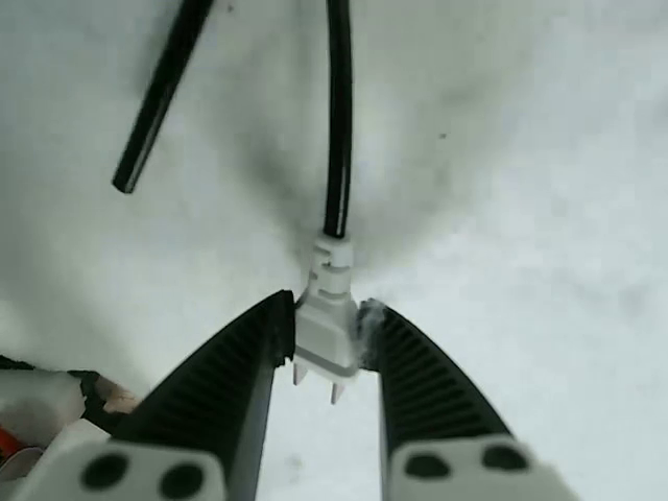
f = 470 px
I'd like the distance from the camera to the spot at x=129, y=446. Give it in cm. 7.6 centimeters.
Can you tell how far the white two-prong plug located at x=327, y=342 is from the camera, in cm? 12.6 centimeters.
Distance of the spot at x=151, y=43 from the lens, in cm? 11.3 centimeters.
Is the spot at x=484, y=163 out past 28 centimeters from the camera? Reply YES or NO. NO.
